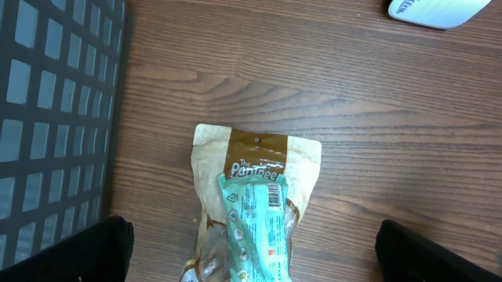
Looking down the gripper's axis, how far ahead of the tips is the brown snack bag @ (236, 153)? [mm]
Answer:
Looks like 186 millimeters.
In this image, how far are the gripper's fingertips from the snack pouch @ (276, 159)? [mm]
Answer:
approx 201 millimeters
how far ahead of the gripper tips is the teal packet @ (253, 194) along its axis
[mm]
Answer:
Close to 144 millimeters.
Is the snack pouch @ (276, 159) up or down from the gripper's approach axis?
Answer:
Move down.
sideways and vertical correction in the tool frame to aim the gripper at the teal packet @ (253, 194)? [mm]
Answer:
You'd move 3 millimeters right and 95 millimeters down.
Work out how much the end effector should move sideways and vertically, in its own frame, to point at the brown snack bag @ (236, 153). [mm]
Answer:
You'd move 17 millimeters left and 69 millimeters down.
